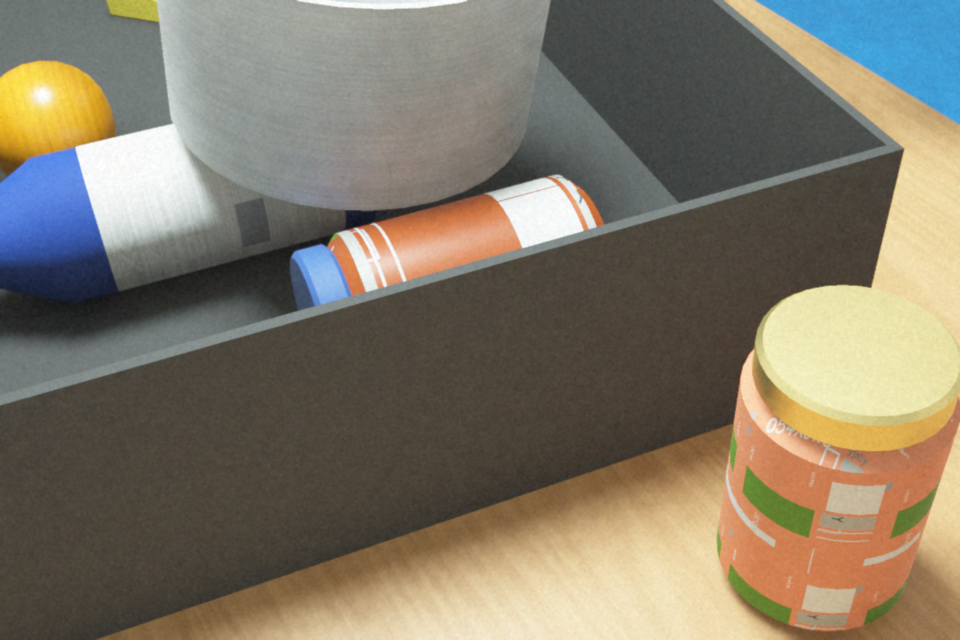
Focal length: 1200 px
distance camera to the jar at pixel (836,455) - 14 inches
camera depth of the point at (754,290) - 18 inches
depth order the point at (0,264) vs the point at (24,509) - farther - the point at (0,264)
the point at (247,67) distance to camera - 18 inches
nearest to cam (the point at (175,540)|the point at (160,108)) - the point at (175,540)
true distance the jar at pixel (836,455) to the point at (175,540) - 9 inches
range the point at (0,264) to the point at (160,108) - 8 inches
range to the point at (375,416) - 16 inches
